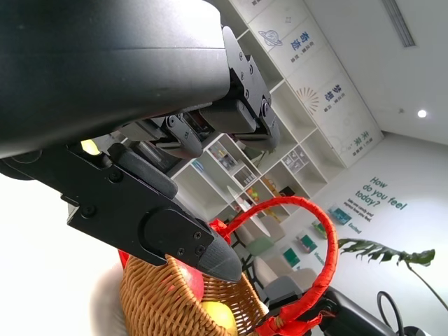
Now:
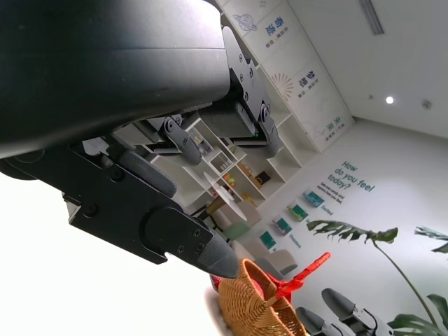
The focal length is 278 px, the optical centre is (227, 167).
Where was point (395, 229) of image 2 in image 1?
[432, 251]
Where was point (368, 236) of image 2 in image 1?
[401, 258]
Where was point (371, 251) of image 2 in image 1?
[404, 274]
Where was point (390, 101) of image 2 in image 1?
[423, 114]
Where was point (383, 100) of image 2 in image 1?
[414, 114]
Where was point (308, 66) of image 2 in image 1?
[334, 79]
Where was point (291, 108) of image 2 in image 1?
[316, 122]
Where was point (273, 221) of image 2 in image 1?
[297, 238]
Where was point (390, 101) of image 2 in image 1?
[422, 115]
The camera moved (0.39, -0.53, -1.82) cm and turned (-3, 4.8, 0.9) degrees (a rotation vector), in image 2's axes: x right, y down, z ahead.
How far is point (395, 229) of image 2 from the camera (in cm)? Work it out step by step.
Match in image 1: (432, 251)
Lens distortion: small
Corrected for the turn = (432, 251) rotated by (3, -4.8, -0.9) degrees = (397, 228)
Parallax in x = 397 − 395 = 2 px, too small to triangulate
Depth ≈ 189.3 cm
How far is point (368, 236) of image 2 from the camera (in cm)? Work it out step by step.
Match in image 1: (401, 258)
Lens distortion: small
Corrected for the turn = (401, 258) rotated by (3, -4.8, -0.9) degrees = (369, 236)
Parallax in x = 369 − 368 = 1 px, too small to triangulate
Depth ≈ 197.5 cm
